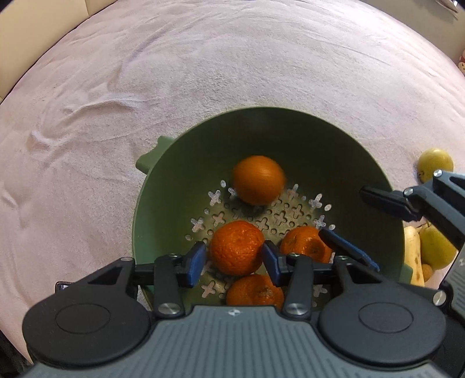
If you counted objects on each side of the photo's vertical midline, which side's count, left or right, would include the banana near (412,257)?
right

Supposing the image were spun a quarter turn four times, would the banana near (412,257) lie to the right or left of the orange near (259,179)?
right

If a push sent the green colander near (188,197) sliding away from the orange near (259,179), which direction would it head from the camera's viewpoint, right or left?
left

